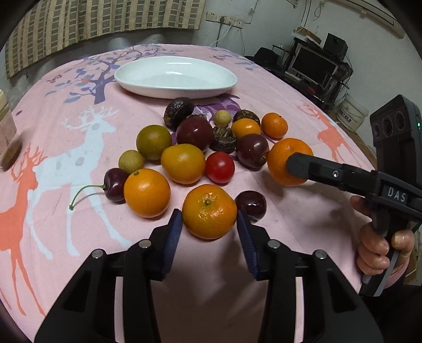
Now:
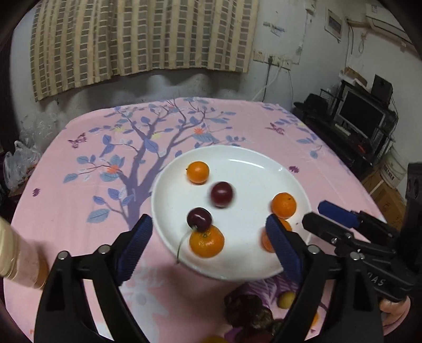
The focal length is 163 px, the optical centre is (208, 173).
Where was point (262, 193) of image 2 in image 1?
[198, 76]
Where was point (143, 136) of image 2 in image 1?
[108, 63]
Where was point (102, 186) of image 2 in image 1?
[76, 88]
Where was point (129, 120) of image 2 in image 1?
[97, 60]
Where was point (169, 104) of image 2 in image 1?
[128, 49]
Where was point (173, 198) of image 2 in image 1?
[129, 78]
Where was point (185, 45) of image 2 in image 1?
[144, 10]
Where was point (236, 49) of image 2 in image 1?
[189, 11]
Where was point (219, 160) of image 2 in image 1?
[165, 63]
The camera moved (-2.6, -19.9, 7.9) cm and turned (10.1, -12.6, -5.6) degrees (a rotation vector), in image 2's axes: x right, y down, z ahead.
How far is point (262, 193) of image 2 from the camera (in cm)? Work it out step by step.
Match in image 1: (198, 76)
Lens distortion: too large to triangulate
Depth by eye: about 28.2 cm
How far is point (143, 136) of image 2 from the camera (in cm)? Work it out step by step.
Match in image 1: (108, 63)
Lens distortion: too large to triangulate
Depth by eye: about 37.6 cm
